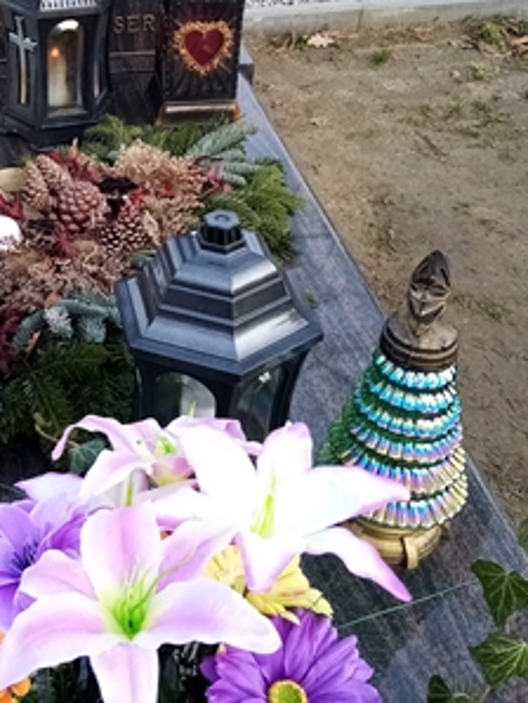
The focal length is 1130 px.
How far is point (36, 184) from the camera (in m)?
1.745
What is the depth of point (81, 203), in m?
1.470
